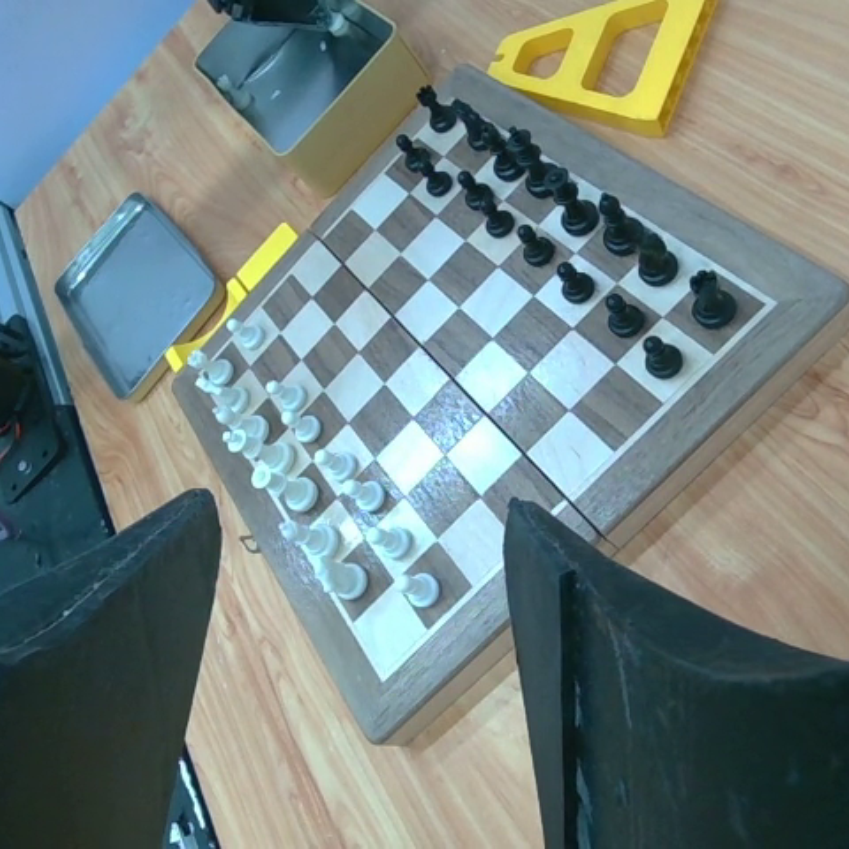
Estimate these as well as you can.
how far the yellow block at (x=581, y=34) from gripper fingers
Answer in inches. 15.9 inches.
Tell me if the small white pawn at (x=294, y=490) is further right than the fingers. No.
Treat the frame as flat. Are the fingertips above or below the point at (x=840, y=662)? Above.
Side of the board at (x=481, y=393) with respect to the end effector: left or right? Right.
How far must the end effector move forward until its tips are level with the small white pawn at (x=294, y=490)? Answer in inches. 6.2 inches.
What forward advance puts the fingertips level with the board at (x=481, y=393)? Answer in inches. 6.8 inches.
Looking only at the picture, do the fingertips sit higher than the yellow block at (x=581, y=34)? No.
